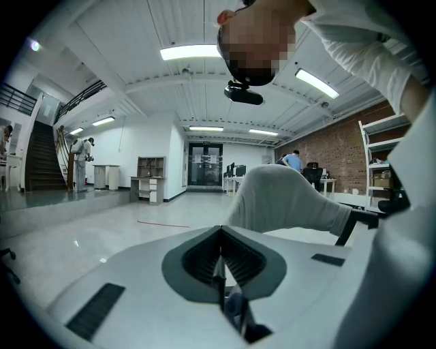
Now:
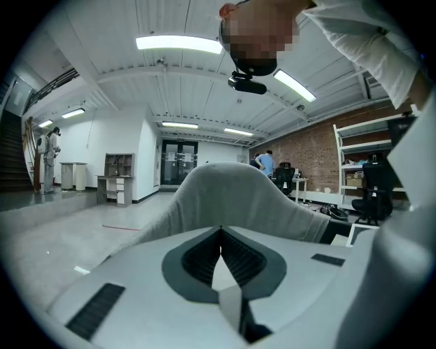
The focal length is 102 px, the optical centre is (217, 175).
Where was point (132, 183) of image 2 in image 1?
[164, 184]
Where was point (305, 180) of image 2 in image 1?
[333, 181]
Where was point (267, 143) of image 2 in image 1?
[293, 142]
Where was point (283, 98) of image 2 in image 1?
[306, 96]
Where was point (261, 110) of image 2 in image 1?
[285, 109]
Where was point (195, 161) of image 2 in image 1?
[220, 162]
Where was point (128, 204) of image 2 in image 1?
[160, 202]
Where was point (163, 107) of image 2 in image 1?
[189, 112]
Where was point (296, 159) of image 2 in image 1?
[323, 158]
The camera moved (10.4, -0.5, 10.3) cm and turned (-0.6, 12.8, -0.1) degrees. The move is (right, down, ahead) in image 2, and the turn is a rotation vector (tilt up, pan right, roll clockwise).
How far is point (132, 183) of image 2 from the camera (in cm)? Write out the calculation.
Match in image 1: (164, 184)
Lens distortion: too large to triangulate
Depth by eye ≈ 214.7 cm
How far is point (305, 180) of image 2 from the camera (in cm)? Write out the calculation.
Match in image 1: (333, 181)
Lens distortion: too large to triangulate
Depth by eye ≈ 257.4 cm
